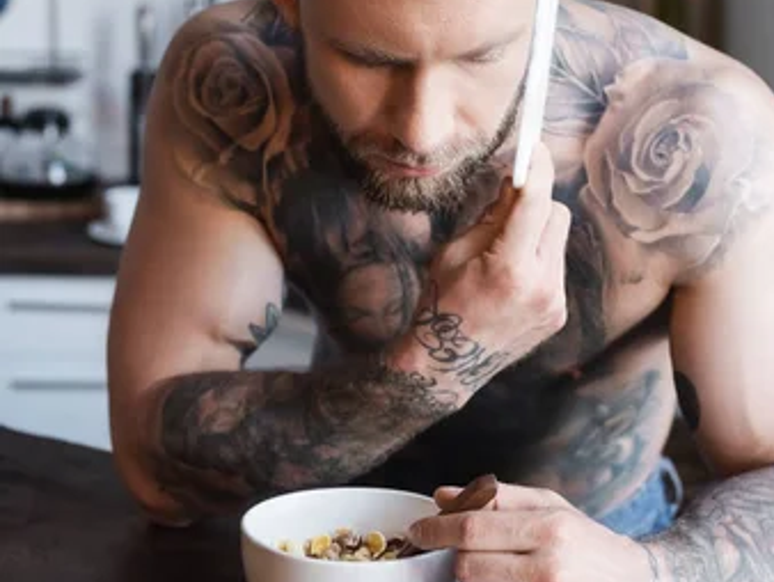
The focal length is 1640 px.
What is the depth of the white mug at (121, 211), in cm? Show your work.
Edge pixels: (122, 185), (113, 244)
Physical size: about 9.1 cm
Size in pixels = sqrt((122 - 113)^2 + (244 - 185)^2) = 60 px
Distance = focal length * physical size / size in pixels = 1640 * 9.1 / 60 = 248.7 cm
